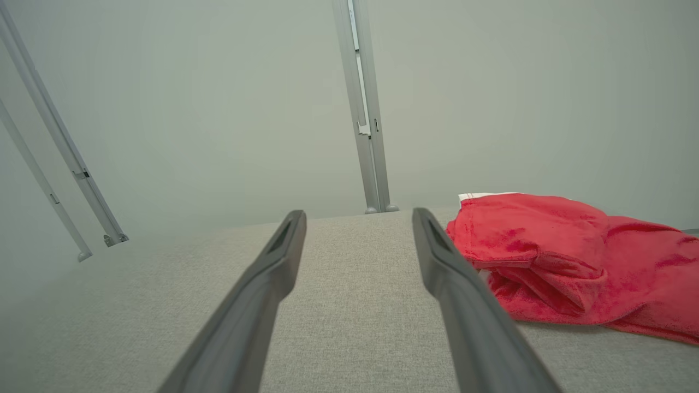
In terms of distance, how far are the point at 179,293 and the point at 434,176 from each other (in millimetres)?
650

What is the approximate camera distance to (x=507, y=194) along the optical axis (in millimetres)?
343

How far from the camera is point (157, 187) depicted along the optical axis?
92.1 centimetres

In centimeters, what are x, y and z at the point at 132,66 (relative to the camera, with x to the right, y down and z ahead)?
(-63.6, -37.7, 76.3)

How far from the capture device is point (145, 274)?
17.47 inches

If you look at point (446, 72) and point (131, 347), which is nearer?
point (131, 347)

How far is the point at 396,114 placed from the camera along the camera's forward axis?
720 mm

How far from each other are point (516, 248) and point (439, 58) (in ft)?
1.84

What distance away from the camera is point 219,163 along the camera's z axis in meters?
0.85

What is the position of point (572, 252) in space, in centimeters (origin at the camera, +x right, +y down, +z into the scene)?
(18.9, 4.8, 22.5)

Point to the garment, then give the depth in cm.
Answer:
[546,257], 22.4 cm

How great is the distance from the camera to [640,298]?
0.714ft

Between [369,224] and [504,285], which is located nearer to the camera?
[504,285]

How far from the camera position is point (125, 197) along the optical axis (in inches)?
37.88

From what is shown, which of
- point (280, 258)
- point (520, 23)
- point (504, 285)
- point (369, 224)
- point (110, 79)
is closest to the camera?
point (280, 258)

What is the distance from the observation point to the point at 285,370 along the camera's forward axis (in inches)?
9.72

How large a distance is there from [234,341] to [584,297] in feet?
0.89

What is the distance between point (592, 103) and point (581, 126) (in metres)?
0.06
